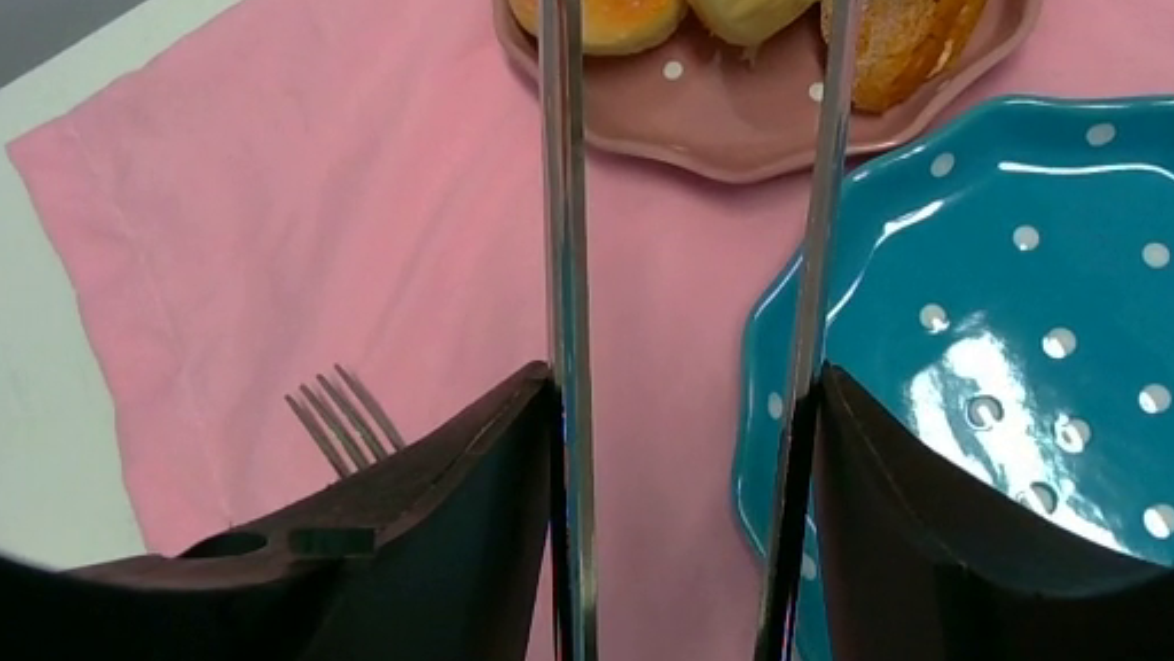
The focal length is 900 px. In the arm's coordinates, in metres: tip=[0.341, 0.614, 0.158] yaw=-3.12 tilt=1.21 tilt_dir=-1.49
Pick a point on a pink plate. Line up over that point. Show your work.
Pink plate: pixel (684, 104)
Where the gripper would land: (767, 466)
Offset right in the image: about -0.026 m
Offset up in the image: about 0.119 m
Image right, in the arm's axes = (cos(yaw), sin(yaw)) = (cos(-3.12), sin(-3.12)) = (-1.000, -0.022)
Image up, in the arm's axes = (-sin(yaw), cos(yaw)) = (0.022, -1.000)
Move = offset right * image right + offset up * image up = -0.026 * (-1.000, -0.022) + 0.119 * (0.022, -1.000) = (0.029, -0.118) m
New position = tip + move = (0.341, 0.614) + (0.029, -0.118) = (0.370, 0.496) m
Length of the move = sqrt(0.029^2 + (-0.118)^2) = 0.122 m
Lined up before moving (within 0.02 m)? 0.122 >= 0.02, so no
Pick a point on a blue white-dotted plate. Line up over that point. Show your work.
Blue white-dotted plate: pixel (1159, 322)
Where the gripper would land: (767, 466)
Offset right in the image: about 0.112 m
Offset up in the image: about 0.040 m
Image right, in the arm's axes = (cos(yaw), sin(yaw)) = (cos(-3.12), sin(-3.12)) = (-1.000, -0.022)
Image up, in the arm's axes = (-sin(yaw), cos(yaw)) = (0.022, -1.000)
Move = offset right * image right + offset up * image up = 0.112 * (-1.000, -0.022) + 0.040 * (0.022, -1.000) = (-0.111, -0.042) m
New position = tip + move = (0.341, 0.614) + (-0.111, -0.042) = (0.230, 0.572) m
Length of the move = sqrt((-0.111)^2 + (-0.042)^2) = 0.119 m
Lined up before moving (within 0.02 m)? 0.119 >= 0.02, so no
